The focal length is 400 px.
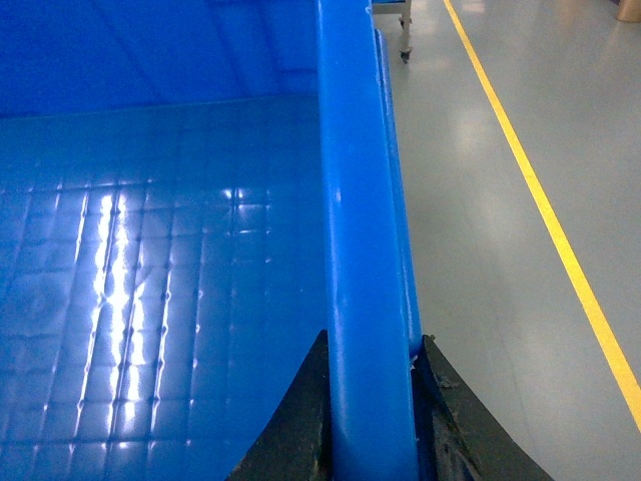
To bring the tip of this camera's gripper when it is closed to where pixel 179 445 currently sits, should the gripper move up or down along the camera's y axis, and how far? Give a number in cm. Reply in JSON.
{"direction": "down", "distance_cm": 8.9}

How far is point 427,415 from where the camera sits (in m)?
0.082

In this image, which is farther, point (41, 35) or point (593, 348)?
point (593, 348)

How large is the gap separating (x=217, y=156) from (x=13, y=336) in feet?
0.595

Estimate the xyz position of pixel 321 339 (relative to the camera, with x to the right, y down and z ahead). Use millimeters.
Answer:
(-1, 20, 87)

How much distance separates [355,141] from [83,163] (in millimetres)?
276

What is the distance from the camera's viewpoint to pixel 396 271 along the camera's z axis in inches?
3.18

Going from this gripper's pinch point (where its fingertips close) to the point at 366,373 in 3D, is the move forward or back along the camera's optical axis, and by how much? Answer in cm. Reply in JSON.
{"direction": "back", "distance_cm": 2.9}

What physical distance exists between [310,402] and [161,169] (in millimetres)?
258

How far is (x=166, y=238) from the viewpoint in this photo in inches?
10.47

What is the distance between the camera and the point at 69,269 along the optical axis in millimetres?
259

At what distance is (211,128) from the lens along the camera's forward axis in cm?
29.3

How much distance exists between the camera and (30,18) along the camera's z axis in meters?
0.236

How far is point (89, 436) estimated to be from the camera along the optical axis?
23.2 centimetres

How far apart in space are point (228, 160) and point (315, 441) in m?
0.244

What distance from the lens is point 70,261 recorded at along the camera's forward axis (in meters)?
0.260

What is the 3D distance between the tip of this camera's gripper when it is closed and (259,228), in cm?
16.9

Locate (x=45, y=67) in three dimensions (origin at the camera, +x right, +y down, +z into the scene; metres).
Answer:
(-0.197, -0.127, 0.278)

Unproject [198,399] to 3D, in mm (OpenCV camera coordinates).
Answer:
(-74, 87, 230)

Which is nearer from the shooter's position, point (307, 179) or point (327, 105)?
point (327, 105)

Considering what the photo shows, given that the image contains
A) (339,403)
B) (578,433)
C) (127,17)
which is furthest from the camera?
(578,433)

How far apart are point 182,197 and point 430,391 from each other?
0.243 meters

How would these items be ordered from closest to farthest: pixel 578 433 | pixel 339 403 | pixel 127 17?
pixel 339 403, pixel 127 17, pixel 578 433

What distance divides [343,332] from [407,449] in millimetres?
23

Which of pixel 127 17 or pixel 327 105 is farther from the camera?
pixel 127 17

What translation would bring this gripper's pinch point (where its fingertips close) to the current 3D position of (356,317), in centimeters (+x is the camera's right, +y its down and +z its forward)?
(-0.4, -1.0, -2.5)

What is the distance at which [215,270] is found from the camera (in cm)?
25.4
